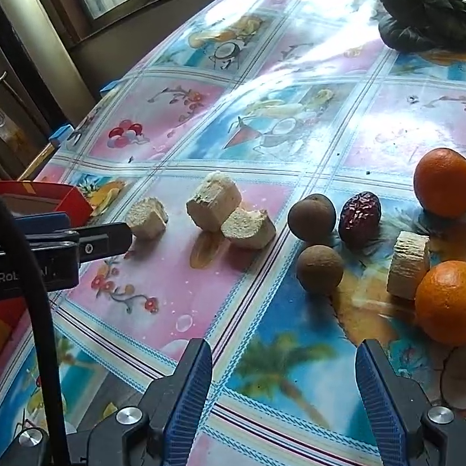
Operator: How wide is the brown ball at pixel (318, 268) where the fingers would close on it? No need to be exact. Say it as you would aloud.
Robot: Twenty-one millimetres.
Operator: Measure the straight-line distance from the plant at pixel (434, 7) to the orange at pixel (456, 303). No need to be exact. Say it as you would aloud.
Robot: Three hundred forty-four millimetres.
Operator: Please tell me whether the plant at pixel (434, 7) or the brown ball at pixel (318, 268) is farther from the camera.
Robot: The plant.
